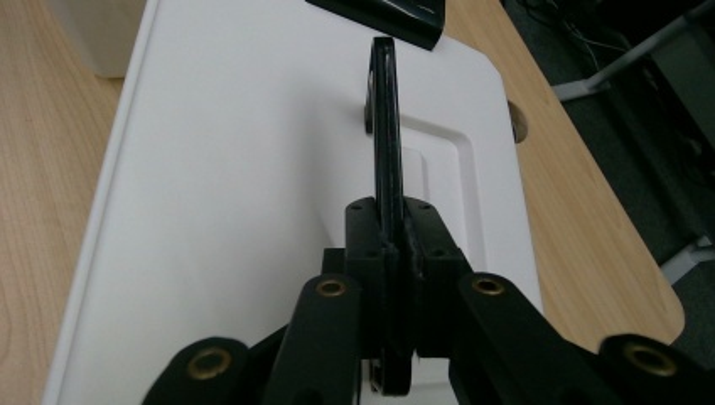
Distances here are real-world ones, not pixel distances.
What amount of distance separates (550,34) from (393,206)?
6.177 ft

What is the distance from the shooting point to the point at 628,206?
56.53 inches

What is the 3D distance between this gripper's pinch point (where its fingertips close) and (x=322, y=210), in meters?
0.061

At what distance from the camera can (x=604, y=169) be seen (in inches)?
57.15

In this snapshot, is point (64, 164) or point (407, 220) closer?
point (407, 220)

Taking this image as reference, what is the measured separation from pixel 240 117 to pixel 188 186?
0.152ft

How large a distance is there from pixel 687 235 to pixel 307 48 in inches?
76.38

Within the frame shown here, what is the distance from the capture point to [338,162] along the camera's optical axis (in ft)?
0.592

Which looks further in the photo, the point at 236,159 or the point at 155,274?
the point at 236,159

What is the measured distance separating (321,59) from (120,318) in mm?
153

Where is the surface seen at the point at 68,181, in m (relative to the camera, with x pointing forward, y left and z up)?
(0.212, 0.168, 0.012)

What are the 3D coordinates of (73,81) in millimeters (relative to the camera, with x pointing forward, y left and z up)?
(230, 179, 76)

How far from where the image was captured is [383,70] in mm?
122

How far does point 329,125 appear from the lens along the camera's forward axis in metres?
0.185

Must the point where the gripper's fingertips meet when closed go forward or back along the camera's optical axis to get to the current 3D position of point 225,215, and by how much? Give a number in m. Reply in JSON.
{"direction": "forward", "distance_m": 0.023}

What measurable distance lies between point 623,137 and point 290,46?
182.0 centimetres

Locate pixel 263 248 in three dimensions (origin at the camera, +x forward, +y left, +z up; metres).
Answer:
(0.141, 0.036, -0.018)

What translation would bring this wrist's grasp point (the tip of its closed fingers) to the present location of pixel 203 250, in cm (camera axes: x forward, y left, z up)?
(1.0, 6.0, -1.0)

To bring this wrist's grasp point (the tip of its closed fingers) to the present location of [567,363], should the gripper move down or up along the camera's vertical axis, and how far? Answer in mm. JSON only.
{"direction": "down", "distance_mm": 17}

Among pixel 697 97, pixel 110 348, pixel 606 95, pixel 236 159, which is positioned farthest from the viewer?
pixel 606 95

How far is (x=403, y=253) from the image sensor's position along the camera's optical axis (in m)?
0.092

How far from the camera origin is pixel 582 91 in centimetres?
151.6

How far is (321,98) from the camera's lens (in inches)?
7.40

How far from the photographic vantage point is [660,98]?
1723 millimetres

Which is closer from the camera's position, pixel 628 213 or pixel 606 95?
pixel 628 213

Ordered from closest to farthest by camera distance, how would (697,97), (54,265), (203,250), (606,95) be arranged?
(203,250) → (54,265) → (697,97) → (606,95)

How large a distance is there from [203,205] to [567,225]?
0.323 metres
